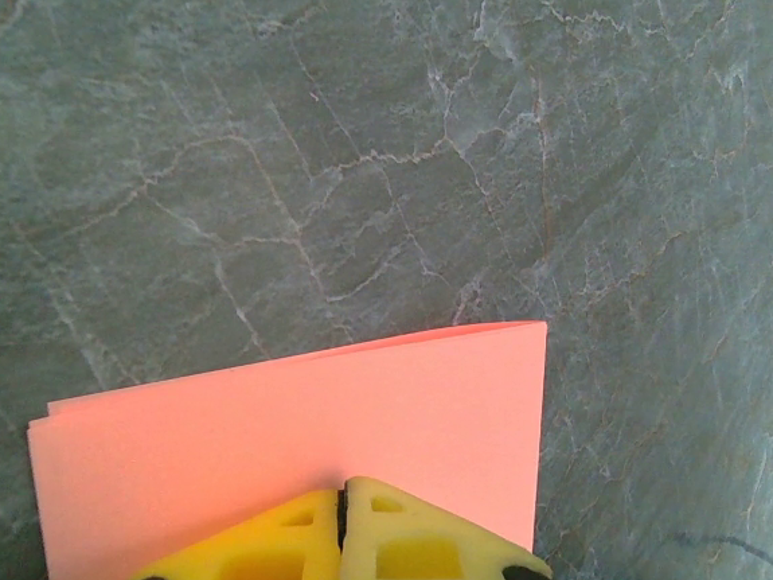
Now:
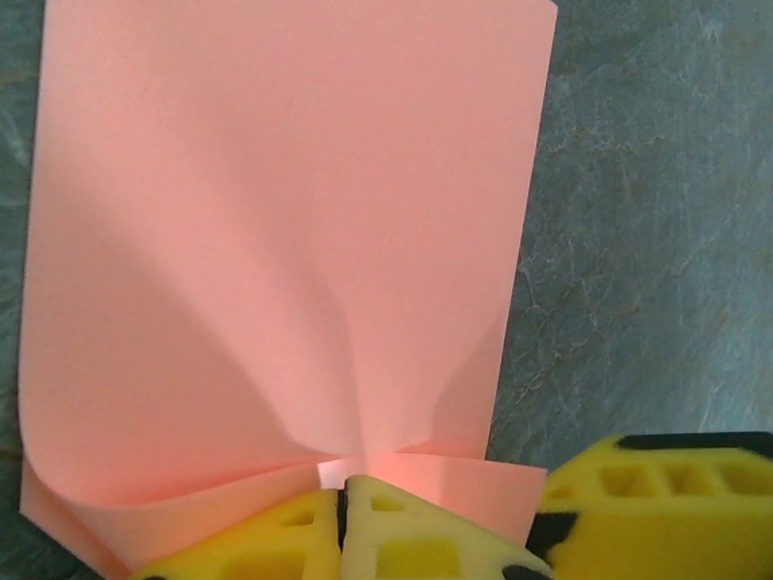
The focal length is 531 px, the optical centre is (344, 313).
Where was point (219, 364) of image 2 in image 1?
out of view
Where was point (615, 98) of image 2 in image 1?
[610, 237]
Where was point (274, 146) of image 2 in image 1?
hidden
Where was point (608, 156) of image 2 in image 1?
[607, 302]
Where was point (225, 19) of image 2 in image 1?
[117, 488]
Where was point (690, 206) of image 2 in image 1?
[721, 280]
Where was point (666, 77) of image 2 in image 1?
[676, 169]
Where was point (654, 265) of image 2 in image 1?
[678, 369]
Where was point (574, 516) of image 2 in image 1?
out of view
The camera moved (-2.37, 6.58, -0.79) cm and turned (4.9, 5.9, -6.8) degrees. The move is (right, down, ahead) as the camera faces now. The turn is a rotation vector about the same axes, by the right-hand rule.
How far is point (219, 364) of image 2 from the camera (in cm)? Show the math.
In image 1: out of view, so can't triangulate
Depth: about 7.7 cm
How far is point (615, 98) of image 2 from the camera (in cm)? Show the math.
In image 1: (610, 237)
Lens distortion: small
Corrected for the turn = (610, 237) rotated by (-4.9, -5.9, 6.8) degrees = (548, 312)
Shift in y = 312 - 98 = 214 px
Pixels from centre = 312 - 313 = -1 px
Depth = (focal length * move down - pixels from centre * move ahead) / shift = (531 * 6.58 - (-1) * (-0.79)) / 214 = (3493.98 - 0.79) / 214 = 3493.19 / 214 = 16.3 cm
